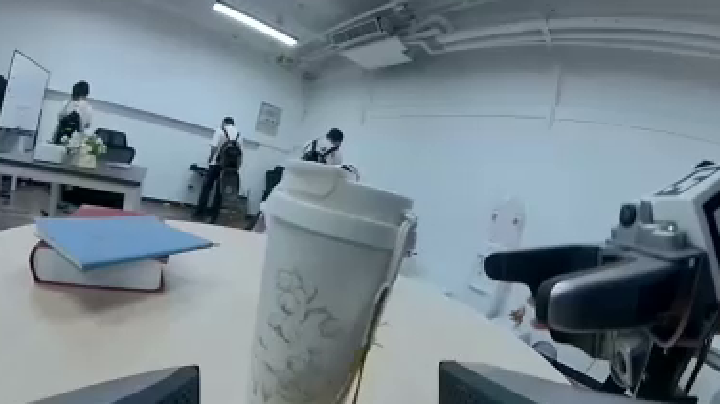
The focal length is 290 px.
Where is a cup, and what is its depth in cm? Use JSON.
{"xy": [316, 314], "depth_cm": 14.5}
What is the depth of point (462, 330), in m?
0.522
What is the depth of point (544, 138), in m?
2.423
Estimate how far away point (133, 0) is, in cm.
332.1
